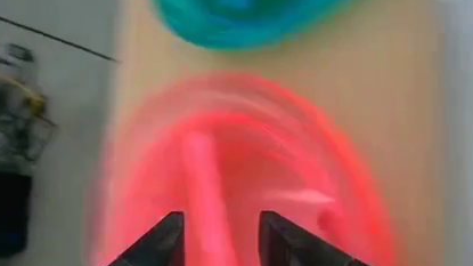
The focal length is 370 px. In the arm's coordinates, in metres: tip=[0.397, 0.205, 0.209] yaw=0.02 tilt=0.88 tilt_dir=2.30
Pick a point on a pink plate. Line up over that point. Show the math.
Pink plate: pixel (303, 177)
Where the gripper would land: (304, 245)
Error right in the picture ≈ 0.004 m
Error up in the picture ≈ 0.028 m
Picture right, in the arm's axes = (cos(yaw), sin(yaw)) = (cos(0.02), sin(0.02)) = (1.000, 0.020)
Picture up, in the arm's axes = (-sin(yaw), cos(yaw)) = (-0.020, 1.000)
Move = error right · picture right + error up · picture up = 0.004 · (1.000, 0.020) + 0.028 · (-0.020, 1.000) = (0.003, 0.028) m
New position = tip + move = (0.397, 0.205) + (0.003, 0.028) = (0.400, 0.233) m
Distance to move = √(0.003² + 0.028²) = 0.028 m
Lined up already (within 0.02 m)? 0.028 ≥ 0.02, so no
